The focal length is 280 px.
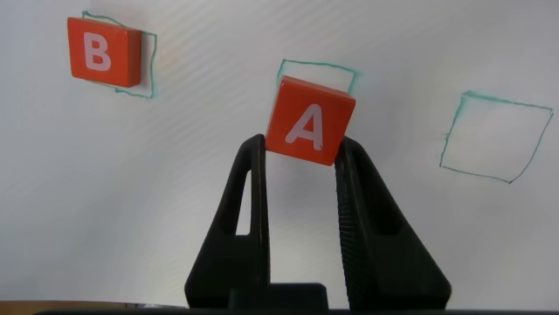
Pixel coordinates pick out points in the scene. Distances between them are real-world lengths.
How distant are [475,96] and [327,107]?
112mm

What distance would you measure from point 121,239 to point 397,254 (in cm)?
20.3

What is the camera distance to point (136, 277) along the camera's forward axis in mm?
224

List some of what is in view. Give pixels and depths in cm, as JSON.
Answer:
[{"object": "block", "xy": [308, 120], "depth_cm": 11.2}, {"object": "white table", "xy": [132, 193], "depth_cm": 19.3}]

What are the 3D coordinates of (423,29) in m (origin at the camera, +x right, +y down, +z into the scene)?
(0.080, -0.068, 0.150)

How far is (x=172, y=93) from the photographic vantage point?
16.6 cm

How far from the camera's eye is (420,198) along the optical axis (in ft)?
0.627

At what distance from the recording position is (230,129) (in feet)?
0.571

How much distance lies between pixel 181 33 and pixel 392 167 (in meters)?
0.150

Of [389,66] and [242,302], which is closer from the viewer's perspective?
[242,302]

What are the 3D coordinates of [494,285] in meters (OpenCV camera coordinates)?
(0.175, 0.103, 0.222)

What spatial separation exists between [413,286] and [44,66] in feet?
0.680

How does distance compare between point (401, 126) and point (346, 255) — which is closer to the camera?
point (346, 255)

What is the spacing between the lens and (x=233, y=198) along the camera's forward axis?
0.095 meters

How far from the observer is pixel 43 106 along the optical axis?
170 millimetres

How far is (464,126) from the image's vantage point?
0.560 feet

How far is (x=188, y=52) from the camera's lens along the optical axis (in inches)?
6.16

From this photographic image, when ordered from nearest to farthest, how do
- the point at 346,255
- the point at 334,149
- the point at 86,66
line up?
1. the point at 346,255
2. the point at 334,149
3. the point at 86,66
